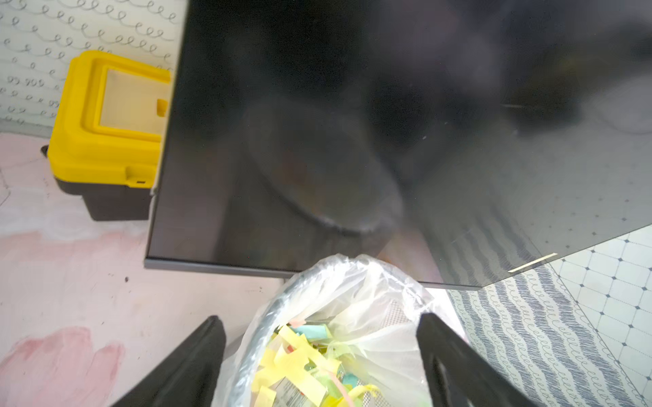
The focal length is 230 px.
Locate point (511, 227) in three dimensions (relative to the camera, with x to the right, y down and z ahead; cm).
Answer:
(21.9, 3.2, 26.4)

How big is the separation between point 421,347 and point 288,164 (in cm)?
10.6

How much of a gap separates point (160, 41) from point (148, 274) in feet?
1.08

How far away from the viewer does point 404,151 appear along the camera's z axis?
0.14 metres

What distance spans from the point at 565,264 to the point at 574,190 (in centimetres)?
54.2

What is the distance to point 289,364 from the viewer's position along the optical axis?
0.28 m

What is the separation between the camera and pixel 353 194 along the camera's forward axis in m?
0.17

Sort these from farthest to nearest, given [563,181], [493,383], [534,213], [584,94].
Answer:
1. [534,213]
2. [563,181]
3. [584,94]
4. [493,383]

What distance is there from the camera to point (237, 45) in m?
0.09

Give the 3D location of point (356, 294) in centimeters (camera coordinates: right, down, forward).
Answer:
(3.9, 10.1, 25.6)

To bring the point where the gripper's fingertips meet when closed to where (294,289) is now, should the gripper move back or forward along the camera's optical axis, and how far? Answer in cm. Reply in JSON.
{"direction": "forward", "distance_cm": 7.9}

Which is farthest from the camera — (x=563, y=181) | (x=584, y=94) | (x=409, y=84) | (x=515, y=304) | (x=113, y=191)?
(x=515, y=304)

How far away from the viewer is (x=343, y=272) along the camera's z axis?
21.3 centimetres

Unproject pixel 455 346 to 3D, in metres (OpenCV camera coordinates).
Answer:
(0.043, 0.045, 0.073)

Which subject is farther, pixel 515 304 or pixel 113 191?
pixel 515 304

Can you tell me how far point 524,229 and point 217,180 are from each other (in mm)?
340

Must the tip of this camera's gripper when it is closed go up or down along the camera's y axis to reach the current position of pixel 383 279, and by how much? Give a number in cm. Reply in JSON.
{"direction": "down", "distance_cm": 2.7}

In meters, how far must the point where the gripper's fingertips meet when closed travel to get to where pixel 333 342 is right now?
0.24

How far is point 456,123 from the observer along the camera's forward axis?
0.428 ft

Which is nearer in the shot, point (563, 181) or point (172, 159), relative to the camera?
point (172, 159)

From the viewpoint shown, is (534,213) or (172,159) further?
(534,213)

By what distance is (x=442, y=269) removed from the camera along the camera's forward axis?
349mm

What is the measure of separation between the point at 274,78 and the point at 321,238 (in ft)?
0.47

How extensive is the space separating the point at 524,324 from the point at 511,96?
2.580 feet

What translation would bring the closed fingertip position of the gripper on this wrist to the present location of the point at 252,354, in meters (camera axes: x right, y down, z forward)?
(-0.043, 0.040, 0.046)

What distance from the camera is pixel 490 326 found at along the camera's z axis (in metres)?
0.70

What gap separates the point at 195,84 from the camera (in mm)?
93
